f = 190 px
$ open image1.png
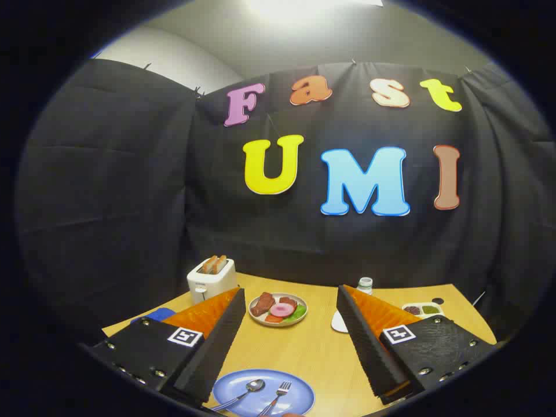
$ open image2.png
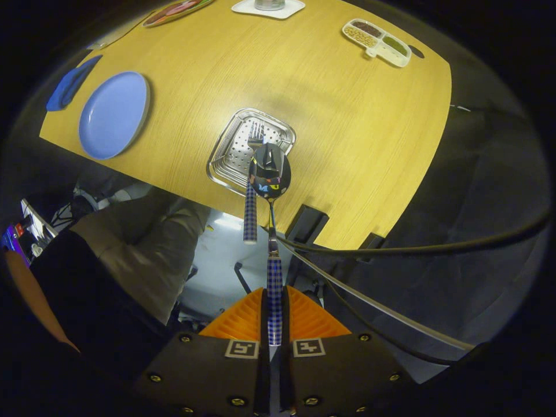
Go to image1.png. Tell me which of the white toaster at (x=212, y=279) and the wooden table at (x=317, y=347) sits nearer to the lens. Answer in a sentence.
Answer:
When the white toaster at (x=212, y=279) and the wooden table at (x=317, y=347) are compared by distance to the camera, the closer is the wooden table.
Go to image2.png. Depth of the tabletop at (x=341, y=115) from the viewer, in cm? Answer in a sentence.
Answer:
The estimated depth of the tabletop at (x=341, y=115) from the camera is 26.7cm.
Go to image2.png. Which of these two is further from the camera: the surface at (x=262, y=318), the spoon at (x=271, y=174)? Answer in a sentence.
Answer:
Seen from the camera, of the surface at (x=262, y=318) and the spoon at (x=271, y=174) the further one is the spoon at (x=271, y=174).
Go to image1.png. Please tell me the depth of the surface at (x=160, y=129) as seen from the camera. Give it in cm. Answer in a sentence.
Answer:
Judging by eye, the surface at (x=160, y=129) is 89.9cm from the camera.
